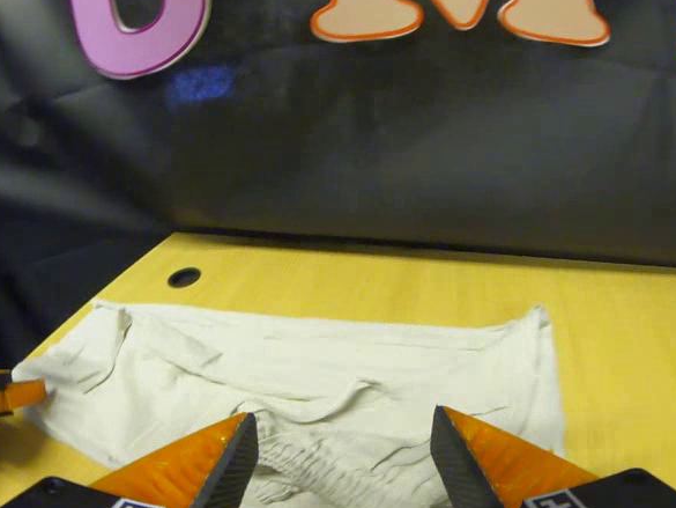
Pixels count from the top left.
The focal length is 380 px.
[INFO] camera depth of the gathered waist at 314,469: 226 mm.
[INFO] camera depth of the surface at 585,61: 320 mm.
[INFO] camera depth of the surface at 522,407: 237 mm.
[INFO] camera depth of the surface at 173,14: 368 mm.
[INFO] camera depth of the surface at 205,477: 91 mm.
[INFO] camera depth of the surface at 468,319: 431 mm.
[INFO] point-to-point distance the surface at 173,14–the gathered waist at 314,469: 608 mm.
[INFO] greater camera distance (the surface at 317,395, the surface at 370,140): The surface at 370,140.
